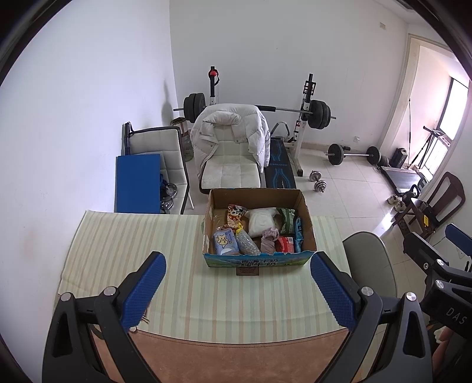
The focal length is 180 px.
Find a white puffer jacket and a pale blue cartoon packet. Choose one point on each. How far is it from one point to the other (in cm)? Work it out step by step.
White puffer jacket: at (255, 128), depth: about 127.2 cm
Pale blue cartoon packet: at (223, 242), depth: about 57.8 cm
Difference across the image: about 69.0 cm
Depth difference = 127.2 - 57.8 = 69.4 cm
Total distance = sqrt(difference across the image^2 + depth difference^2) = sqrt(69.0^2 + 69.4^2) = 97.9 cm
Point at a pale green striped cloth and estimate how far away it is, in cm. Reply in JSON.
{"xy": [124, 253], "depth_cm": 56.6}
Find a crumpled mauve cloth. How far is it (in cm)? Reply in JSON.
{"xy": [269, 240], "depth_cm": 56.2}
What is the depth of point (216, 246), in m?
0.571
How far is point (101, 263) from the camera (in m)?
0.523
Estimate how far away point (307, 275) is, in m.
0.541
